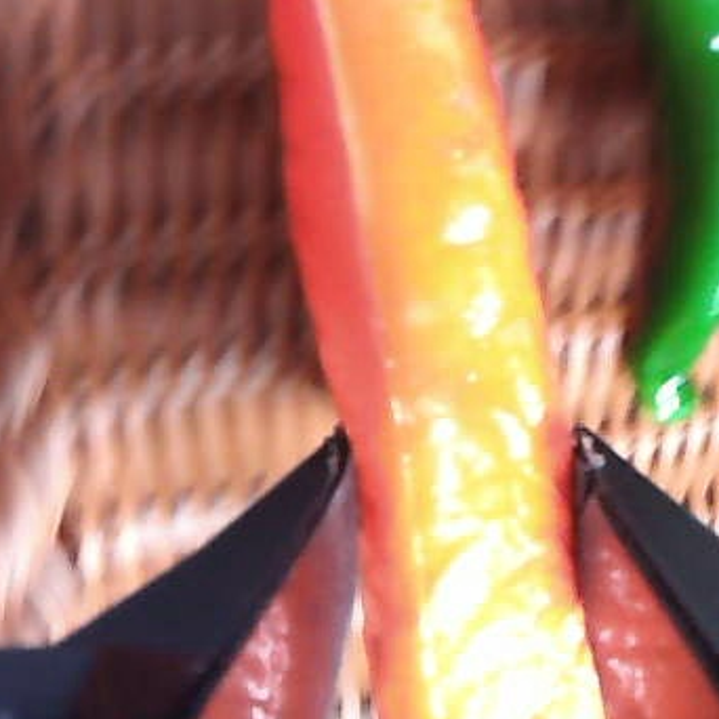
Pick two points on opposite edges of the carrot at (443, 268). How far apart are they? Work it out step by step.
Actual span ≈ 2.6 cm
Endpoints: (307, 292), (529, 253)
Apparent span = √((529 − 307)² + (292 − 253)²) = 225 px
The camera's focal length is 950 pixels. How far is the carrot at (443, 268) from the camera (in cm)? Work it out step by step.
Depth = focal length × actual span / apparent span = 950 × 2.6 / 225 = 11.0 cm
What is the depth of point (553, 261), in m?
0.16
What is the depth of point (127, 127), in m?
0.13
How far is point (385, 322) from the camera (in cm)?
10.6
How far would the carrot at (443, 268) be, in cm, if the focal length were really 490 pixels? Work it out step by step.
Depth = focal length × actual span / apparent span = 490 × 2.6 / 225 = 5.7 cm
